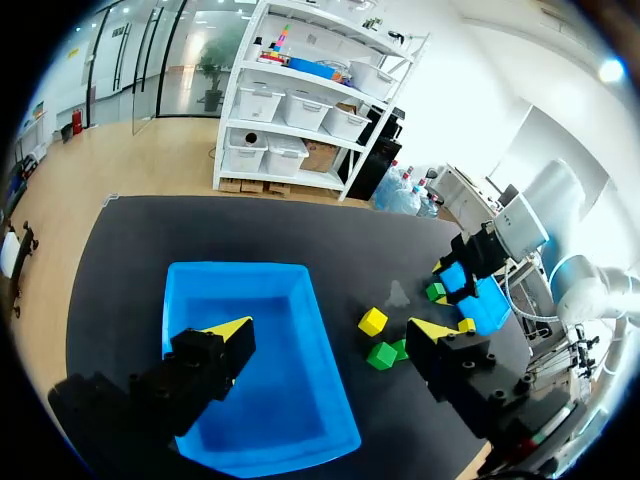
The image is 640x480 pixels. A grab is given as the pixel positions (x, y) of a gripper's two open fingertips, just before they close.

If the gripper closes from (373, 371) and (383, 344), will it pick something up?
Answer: Yes

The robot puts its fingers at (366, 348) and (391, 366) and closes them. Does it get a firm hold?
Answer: Yes

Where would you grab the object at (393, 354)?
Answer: [[368, 374], [389, 343]]

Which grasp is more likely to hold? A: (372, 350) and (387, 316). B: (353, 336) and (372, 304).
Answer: B

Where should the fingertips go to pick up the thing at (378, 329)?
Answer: [[356, 314], [382, 333]]

